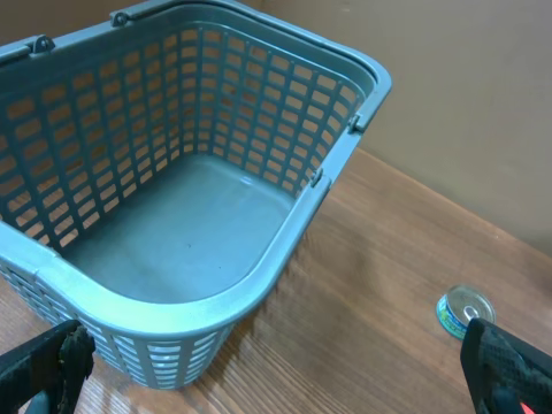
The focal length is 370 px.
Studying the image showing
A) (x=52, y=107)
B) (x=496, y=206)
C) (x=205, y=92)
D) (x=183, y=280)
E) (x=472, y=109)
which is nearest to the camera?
(x=52, y=107)

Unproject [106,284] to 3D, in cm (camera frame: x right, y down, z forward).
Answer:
(-20.8, 9.5, 45.6)

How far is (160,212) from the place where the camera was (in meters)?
0.549

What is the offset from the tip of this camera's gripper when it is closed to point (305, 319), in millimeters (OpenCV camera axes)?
(41, 121, 419)

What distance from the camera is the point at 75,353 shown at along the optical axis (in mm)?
90

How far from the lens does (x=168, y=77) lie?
0.515 meters

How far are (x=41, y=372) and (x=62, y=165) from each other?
387 mm

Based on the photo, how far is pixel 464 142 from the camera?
711 millimetres

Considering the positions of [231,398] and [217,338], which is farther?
[231,398]

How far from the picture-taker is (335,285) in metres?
0.562

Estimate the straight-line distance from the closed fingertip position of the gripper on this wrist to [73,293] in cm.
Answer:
12.9

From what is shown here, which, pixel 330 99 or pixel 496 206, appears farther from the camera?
pixel 496 206

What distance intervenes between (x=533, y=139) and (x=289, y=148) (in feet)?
1.426

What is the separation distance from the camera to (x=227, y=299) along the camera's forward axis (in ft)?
0.649

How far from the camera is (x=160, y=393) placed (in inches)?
16.26

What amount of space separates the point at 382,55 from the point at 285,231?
59.8 cm

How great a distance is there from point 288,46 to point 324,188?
297 mm

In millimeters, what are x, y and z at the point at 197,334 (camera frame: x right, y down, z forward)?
(-39, 63, 184)

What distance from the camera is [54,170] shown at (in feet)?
1.317

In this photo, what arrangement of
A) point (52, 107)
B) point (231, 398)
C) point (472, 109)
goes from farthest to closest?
point (472, 109)
point (231, 398)
point (52, 107)

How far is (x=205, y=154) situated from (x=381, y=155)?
0.397 m

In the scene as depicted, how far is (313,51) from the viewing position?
483mm

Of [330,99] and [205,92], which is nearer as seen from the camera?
[330,99]

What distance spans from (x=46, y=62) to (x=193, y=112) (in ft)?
0.860

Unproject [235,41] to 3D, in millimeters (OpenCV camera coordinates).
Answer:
(-57, -231, 521)

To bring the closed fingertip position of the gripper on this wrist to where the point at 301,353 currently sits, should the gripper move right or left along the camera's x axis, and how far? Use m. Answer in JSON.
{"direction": "right", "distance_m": 0.034}

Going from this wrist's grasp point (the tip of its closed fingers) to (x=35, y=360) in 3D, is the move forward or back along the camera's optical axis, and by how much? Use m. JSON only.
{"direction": "back", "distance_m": 0.020}
